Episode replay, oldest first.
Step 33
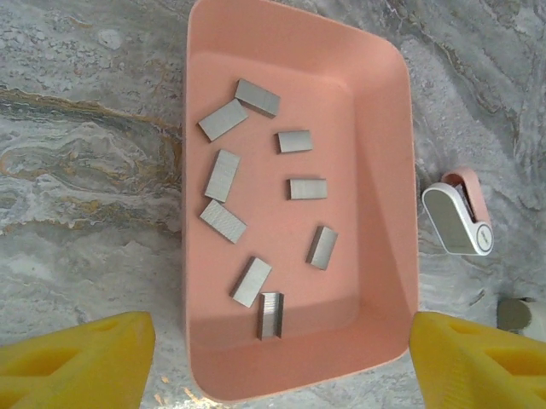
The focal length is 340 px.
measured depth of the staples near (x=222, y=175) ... 18.2 centimeters
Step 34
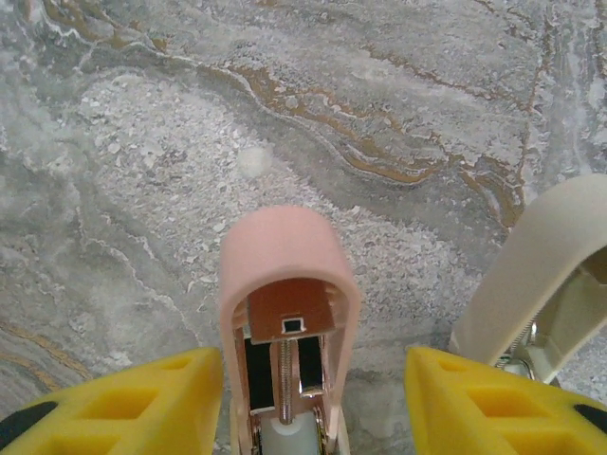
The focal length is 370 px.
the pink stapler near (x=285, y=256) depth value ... 5.3 centimeters
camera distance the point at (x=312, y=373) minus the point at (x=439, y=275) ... -5.2 centimeters
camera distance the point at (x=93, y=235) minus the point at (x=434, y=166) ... -2.4 centimeters
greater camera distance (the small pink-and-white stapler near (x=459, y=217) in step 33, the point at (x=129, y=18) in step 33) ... the small pink-and-white stapler near (x=459, y=217) in step 33
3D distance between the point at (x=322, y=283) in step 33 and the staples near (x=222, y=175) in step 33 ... 9.2 centimeters
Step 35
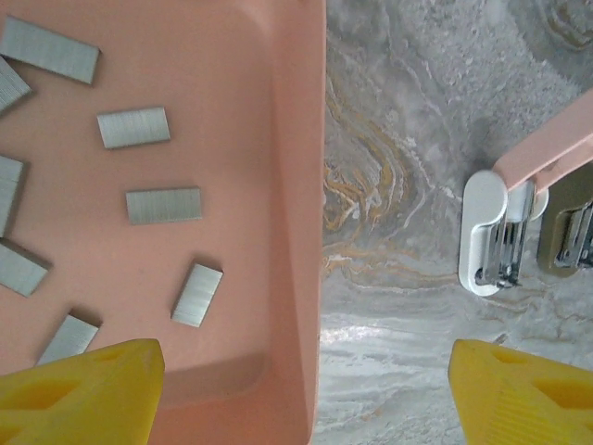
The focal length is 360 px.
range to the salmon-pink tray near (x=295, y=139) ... 13.0 centimeters
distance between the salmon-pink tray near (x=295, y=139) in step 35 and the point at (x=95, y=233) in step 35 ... 8.2 centimeters
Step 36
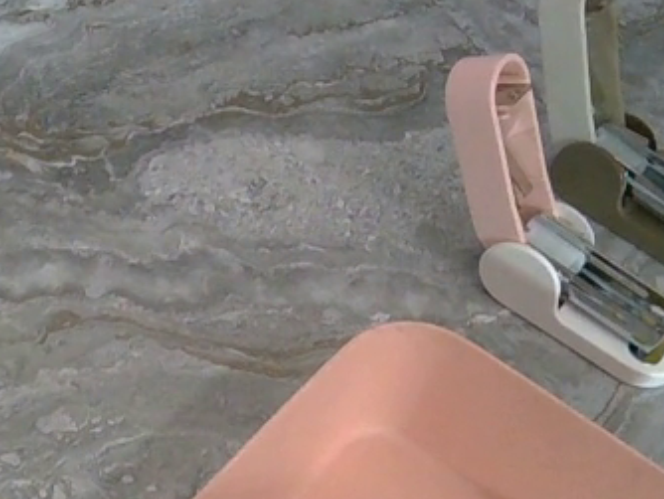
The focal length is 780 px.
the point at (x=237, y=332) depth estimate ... 23.6 centimeters
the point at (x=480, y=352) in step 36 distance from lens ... 19.1 centimeters
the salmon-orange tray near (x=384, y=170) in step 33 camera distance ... 21.0 centimeters
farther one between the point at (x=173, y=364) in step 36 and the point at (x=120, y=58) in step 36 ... the point at (x=120, y=58) in step 36
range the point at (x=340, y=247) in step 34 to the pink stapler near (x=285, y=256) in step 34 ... 1.2 centimeters
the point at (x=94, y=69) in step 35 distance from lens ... 12.6 centimeters
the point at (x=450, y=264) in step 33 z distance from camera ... 27.0 centimeters
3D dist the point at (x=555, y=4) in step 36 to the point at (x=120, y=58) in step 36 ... 16.1 centimeters
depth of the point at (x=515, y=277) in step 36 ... 24.9 centimeters
